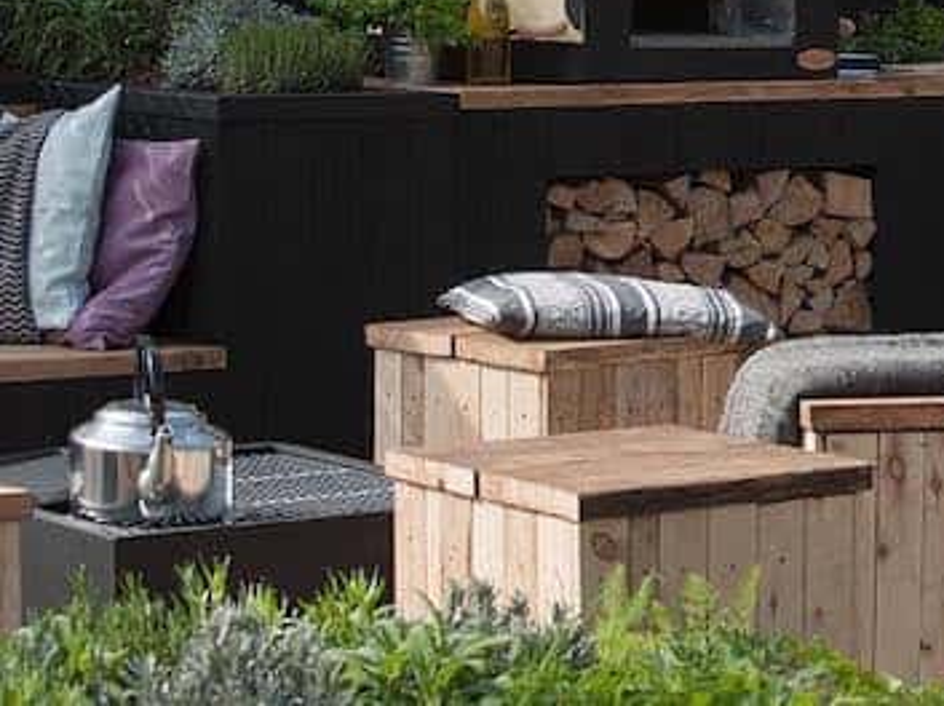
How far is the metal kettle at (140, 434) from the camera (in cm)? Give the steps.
Edge pixels: (149, 341), (149, 526)
Actual size ≈ 28.4 cm
Size in the image = 526 - 341 = 185 px
Focal length ≈ 5050 px
Depth = focal length * actual size / size in the image = 5050 * 28.4 / 185 = 775.2 cm
